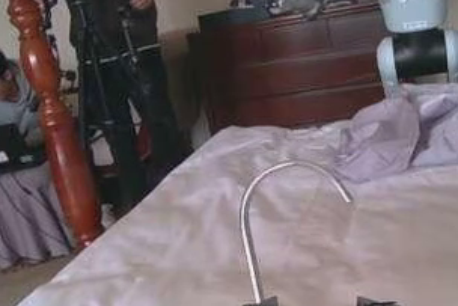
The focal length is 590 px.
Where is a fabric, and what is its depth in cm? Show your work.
Pixel: (12, 208)
Opposite edges: (2, 173), (19, 262)
Span in pixels = √((19 - 2)² + (262 - 173)²) = 91 px
True span ≈ 43.2 cm
Depth = focal length × true span / span in pixels = 590 × 43.2 / 91 = 280.1 cm
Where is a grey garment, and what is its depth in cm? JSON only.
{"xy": [437, 124], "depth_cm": 124.2}
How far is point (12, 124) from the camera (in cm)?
268.0
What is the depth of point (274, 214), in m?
1.073
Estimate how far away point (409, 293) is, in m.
0.736
